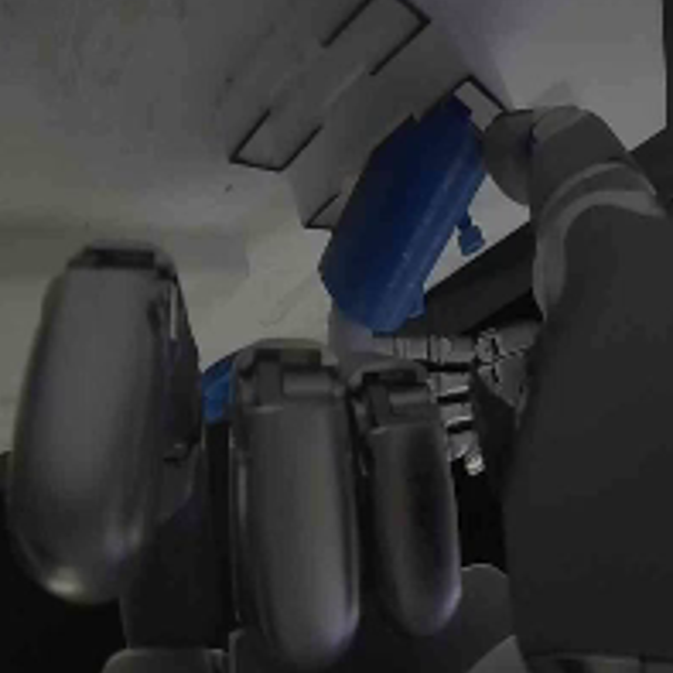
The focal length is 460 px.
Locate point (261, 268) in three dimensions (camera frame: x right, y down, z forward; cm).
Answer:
(-3.5, -2.5, 21.2)

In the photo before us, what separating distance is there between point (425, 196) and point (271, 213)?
0.072 meters

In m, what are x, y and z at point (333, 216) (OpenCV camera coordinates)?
(-0.002, -0.031, 0.149)

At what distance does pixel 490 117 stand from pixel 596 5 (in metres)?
0.056

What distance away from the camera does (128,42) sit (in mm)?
89

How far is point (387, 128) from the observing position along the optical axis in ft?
0.407

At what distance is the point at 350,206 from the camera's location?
0.440 feet

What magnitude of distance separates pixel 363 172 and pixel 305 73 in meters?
0.036

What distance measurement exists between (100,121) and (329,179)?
66 millimetres

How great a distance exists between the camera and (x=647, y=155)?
0.298 metres

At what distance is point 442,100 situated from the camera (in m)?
0.116

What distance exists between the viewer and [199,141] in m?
0.126

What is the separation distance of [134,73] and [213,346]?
7.15 inches

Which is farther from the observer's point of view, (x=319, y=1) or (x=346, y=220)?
(x=346, y=220)

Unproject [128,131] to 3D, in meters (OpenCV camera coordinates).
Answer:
(-0.055, -0.040, 0.111)

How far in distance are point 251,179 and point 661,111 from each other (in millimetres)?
254

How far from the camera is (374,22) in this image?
0.306 ft

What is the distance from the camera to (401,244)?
4.96 inches

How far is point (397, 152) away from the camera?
0.123 metres
